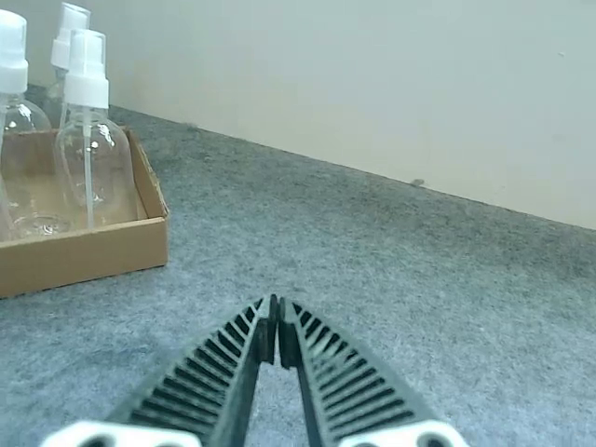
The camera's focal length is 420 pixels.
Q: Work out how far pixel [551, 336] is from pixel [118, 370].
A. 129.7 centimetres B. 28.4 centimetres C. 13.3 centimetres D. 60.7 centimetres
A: B
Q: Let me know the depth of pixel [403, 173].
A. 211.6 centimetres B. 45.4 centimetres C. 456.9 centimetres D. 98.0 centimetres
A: B
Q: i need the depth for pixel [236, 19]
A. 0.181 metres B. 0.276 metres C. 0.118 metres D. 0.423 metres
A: D
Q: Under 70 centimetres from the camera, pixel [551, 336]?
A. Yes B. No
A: A
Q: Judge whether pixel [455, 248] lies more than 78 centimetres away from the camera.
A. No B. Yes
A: A
